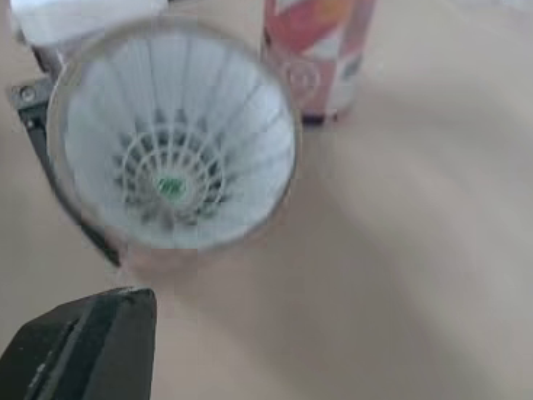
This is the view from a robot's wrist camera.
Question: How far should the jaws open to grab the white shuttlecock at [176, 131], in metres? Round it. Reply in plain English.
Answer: The width across the white shuttlecock at [176, 131] works out to 0.07 m.

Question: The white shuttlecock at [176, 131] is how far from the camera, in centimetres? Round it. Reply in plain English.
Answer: The depth of the white shuttlecock at [176, 131] is 18 cm.

